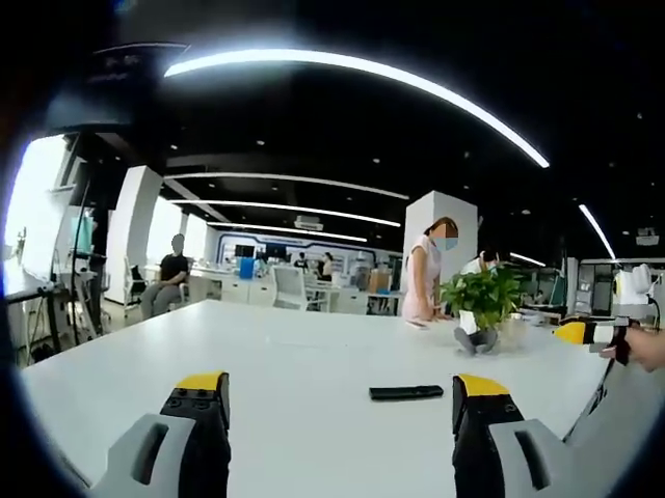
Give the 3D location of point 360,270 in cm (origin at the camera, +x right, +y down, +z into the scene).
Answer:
(26.6, 4.7, 374.8)

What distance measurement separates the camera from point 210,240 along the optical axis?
14.589 feet

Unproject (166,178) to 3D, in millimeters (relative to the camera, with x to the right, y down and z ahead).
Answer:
(-3547, -1772, 3040)

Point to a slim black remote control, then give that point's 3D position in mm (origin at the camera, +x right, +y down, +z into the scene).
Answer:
[406, 392], at (120, 242, 364)

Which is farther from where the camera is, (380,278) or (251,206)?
(251,206)

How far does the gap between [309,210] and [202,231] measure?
8.719 feet

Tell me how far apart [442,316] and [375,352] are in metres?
0.849

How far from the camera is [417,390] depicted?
368 millimetres

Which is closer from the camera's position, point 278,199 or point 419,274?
point 419,274

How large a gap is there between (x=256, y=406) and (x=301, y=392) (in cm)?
9.8

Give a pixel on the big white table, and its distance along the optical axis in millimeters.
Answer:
(291,353), 552 millimeters

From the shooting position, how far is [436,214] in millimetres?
3041

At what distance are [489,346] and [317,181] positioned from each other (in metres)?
3.405

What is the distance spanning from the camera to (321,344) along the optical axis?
65.6cm

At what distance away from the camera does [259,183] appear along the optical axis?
12.126ft

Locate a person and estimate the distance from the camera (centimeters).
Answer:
(425, 272), 134.8 centimeters

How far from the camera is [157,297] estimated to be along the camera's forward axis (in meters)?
1.764

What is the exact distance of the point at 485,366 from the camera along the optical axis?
0.489m

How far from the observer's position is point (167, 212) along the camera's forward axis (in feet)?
11.848

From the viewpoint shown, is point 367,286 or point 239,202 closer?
point 367,286
